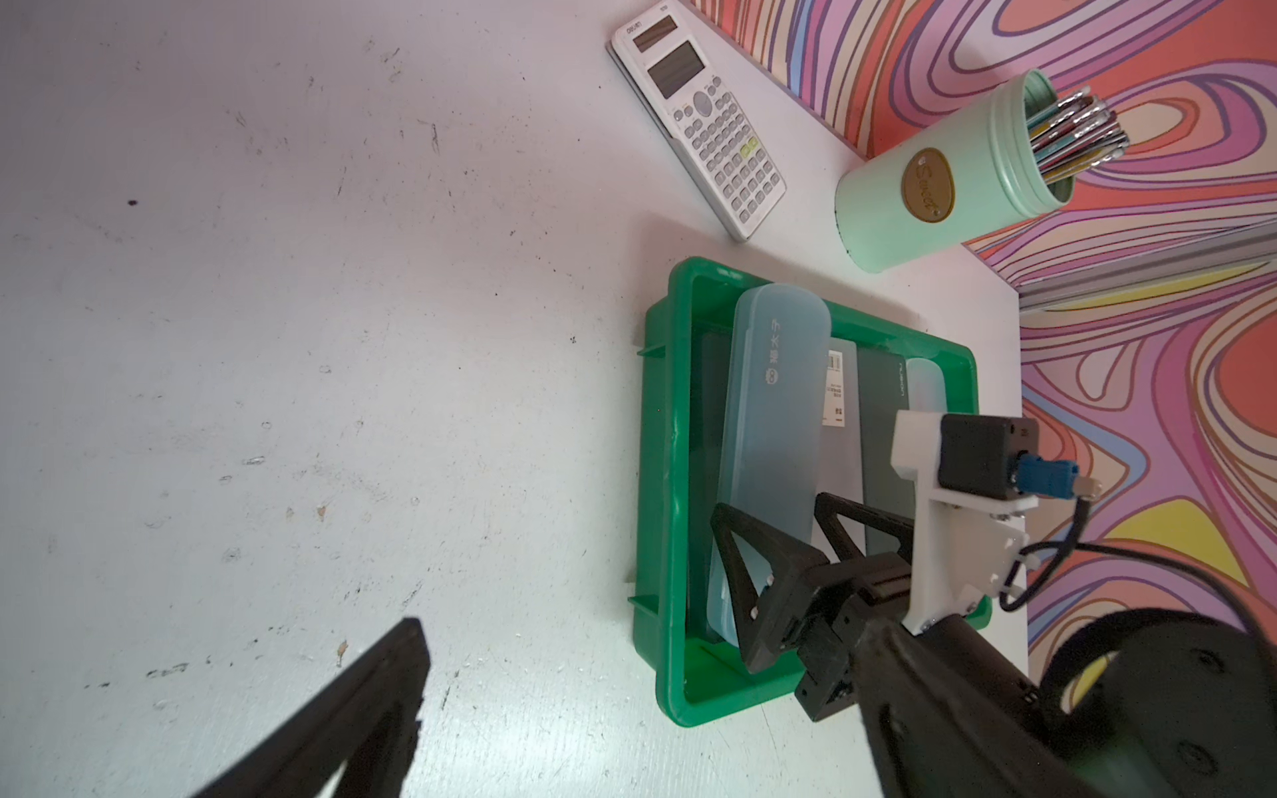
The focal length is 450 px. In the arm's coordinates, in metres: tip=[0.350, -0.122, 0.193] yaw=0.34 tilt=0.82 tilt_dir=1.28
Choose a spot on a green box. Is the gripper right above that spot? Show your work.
Green box: pixel (663, 450)
Spot straight below the gripper: (467, 539)
Gap right in the image ≈ 0.094 m
Gap up in the image ≈ 0.045 m
Image right, in the arm's axes = (cos(yaw), sin(yaw)) = (cos(0.34), sin(0.34)) = (0.943, 0.333)
Image up, in the arm's axes = (-sin(yaw), cos(yaw)) = (-0.333, 0.943)
Move = gap right * image right + gap up * image up = 0.094 * (0.943, 0.333) + 0.045 * (-0.333, 0.943) = (0.074, 0.074) m
Goal = tip + move = (0.350, -0.122) + (0.074, 0.074) = (0.424, -0.048) m
Distance to move = sqrt(0.074^2 + 0.074^2) = 0.105 m
Lined up (within 0.02 m)? 0.105 >= 0.02, so no
